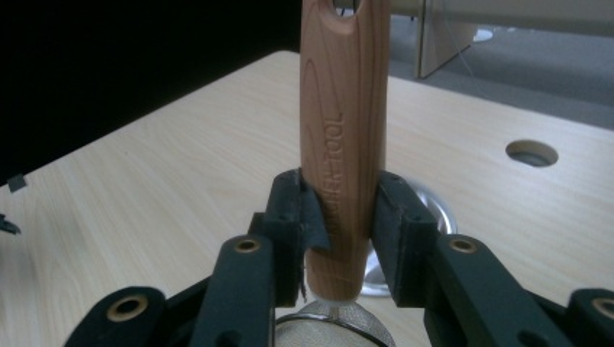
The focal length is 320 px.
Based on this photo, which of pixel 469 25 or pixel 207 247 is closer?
pixel 207 247

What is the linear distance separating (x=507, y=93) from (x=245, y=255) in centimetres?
198.1

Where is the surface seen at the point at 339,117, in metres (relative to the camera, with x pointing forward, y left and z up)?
(0.082, -0.009, 0.015)

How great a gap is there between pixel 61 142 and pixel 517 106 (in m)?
1.844

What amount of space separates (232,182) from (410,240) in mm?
335

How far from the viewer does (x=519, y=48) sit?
78.34 inches

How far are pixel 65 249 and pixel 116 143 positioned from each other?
0.207 m

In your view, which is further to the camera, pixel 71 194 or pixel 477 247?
pixel 71 194

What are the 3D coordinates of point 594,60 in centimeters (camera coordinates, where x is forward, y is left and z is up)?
(176.3, -162.8, 64.6)

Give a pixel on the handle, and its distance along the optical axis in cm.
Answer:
(343, 145), 8.5 cm

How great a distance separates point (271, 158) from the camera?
1.353ft

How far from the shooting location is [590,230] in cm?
27.2

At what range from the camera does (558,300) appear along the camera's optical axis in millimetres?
235

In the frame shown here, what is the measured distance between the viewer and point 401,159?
1.233 ft

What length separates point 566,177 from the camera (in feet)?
1.045

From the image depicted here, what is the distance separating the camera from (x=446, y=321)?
2.74 inches

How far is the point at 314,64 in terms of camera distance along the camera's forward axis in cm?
7.9

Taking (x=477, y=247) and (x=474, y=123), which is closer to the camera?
(x=477, y=247)
